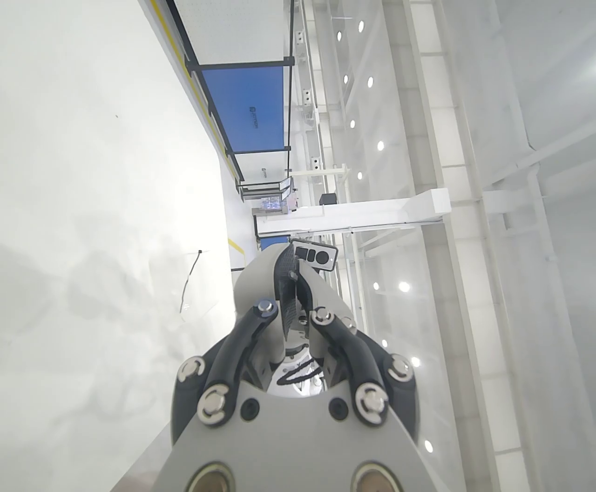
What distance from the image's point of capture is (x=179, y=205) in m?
0.365

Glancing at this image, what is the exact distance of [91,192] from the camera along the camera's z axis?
189mm

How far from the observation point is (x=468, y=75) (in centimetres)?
234.1

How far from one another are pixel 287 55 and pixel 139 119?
2.217 meters

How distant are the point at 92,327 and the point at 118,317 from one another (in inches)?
1.24

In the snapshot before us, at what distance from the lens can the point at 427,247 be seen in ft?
9.971

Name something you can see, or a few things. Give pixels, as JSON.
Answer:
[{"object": "zip tie", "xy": [194, 266]}]

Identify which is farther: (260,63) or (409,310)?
(409,310)

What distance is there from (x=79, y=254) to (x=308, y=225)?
3162 mm

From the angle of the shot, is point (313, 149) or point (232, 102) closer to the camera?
point (232, 102)

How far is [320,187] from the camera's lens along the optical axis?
15.556 ft

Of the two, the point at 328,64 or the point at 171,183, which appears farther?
the point at 328,64

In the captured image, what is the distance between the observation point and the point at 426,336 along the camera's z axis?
321.5 cm

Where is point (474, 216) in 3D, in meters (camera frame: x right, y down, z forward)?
(2.134, -0.504, 2.466)

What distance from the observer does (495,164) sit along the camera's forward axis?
7.303 feet

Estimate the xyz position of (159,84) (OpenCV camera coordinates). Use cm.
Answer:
(-20.4, -26.6, 31.5)

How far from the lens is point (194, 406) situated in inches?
2.55

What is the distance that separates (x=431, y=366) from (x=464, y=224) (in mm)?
2115
